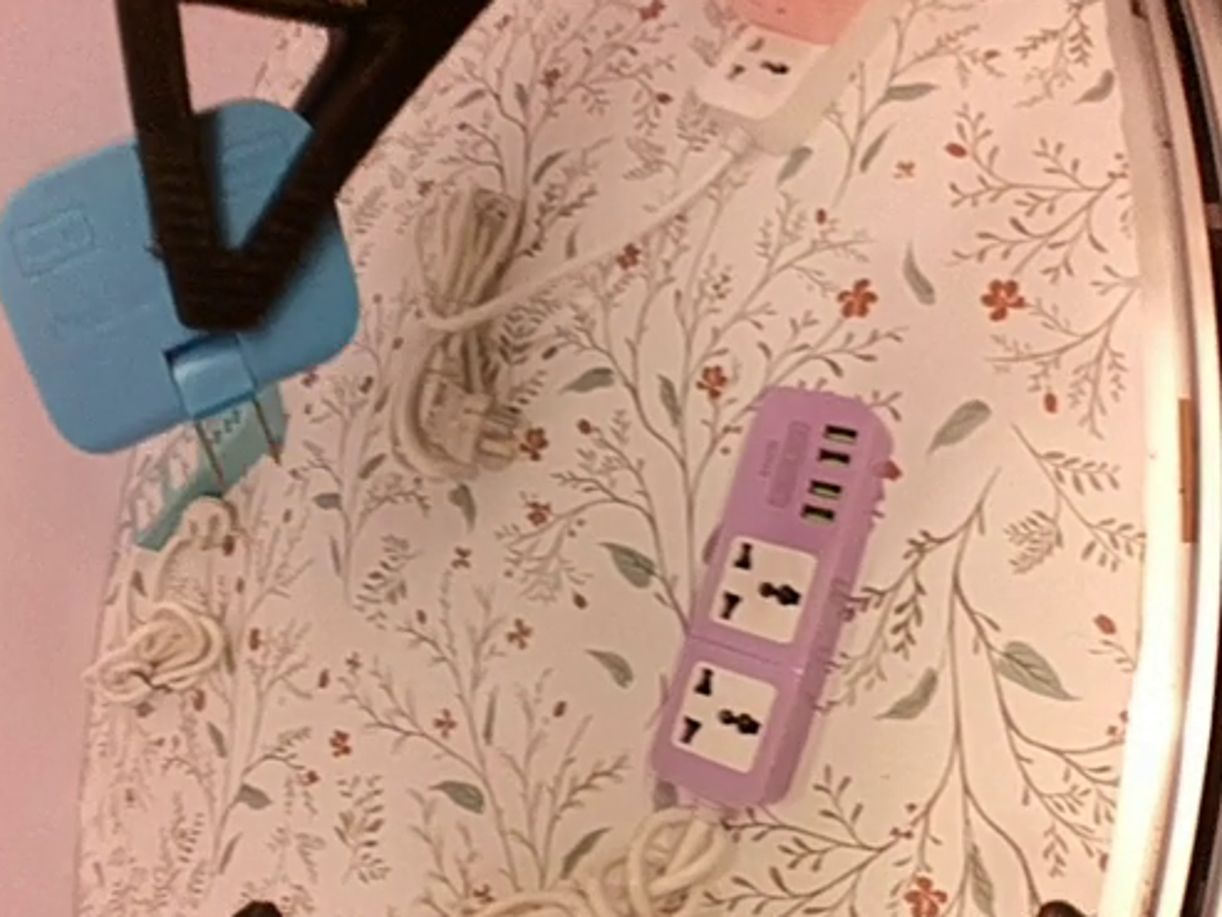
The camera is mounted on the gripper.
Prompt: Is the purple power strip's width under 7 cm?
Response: yes

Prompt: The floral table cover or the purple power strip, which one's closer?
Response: purple power strip

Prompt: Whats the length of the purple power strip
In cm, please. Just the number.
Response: 15.9

